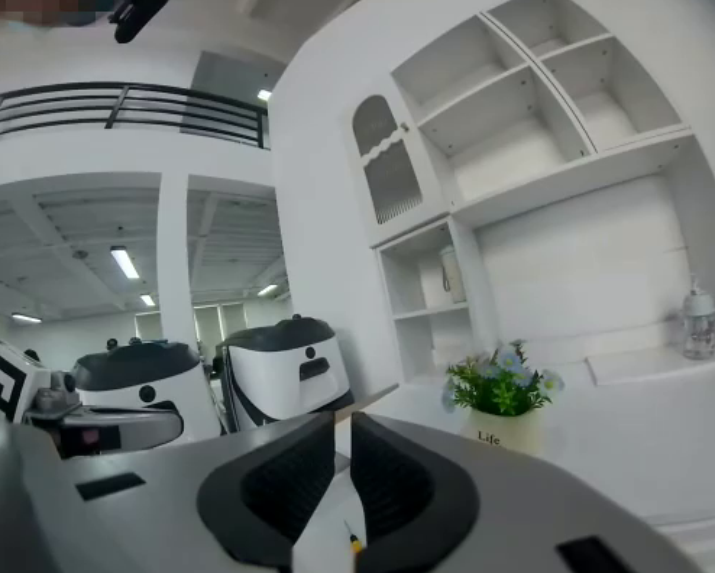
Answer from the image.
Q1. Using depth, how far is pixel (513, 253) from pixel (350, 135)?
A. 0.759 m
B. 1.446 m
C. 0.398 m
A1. A.

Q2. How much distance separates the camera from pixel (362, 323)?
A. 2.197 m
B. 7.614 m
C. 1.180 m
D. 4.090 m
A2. C.

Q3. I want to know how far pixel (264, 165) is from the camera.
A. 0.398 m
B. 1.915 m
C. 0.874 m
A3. B.

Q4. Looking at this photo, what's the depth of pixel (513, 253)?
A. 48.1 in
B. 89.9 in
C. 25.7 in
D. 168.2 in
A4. C.

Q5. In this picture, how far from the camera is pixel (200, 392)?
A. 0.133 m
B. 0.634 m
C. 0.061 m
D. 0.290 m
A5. B.

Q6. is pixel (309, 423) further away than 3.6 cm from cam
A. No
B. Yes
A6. B.

